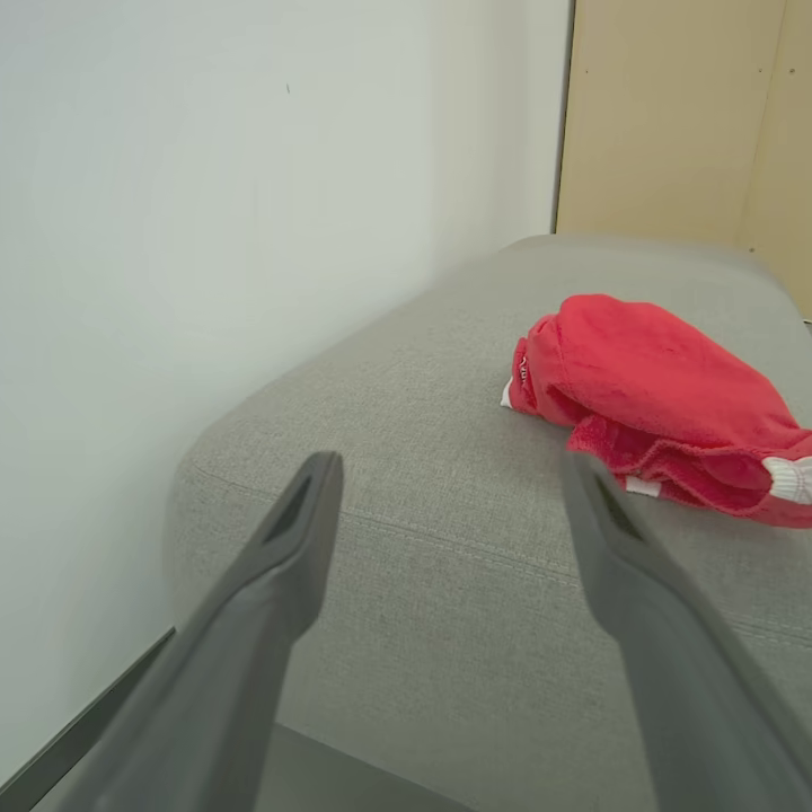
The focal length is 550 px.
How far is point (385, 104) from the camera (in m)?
0.75
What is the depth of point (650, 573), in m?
0.08
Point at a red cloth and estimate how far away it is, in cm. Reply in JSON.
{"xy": [674, 413], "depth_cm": 30.1}
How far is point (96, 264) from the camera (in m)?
0.44
